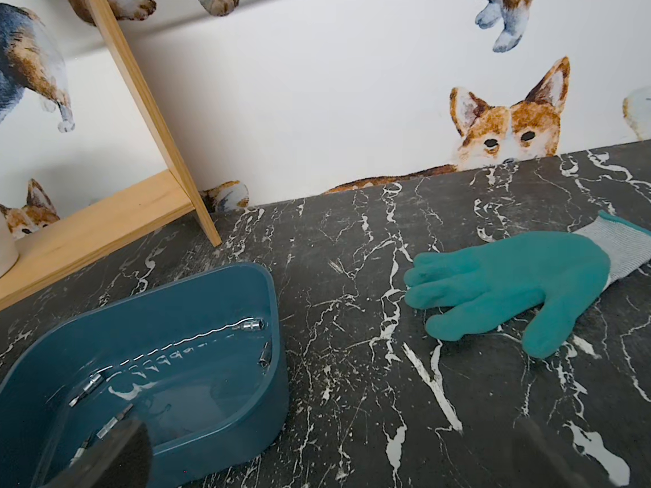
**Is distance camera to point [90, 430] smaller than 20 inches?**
Yep

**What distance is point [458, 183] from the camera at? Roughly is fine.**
Around 20 inches

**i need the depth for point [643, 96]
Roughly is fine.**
Around 18 inches

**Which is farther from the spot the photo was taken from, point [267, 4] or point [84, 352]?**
Point [267, 4]

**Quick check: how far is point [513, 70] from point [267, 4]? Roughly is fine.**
Around 13 inches

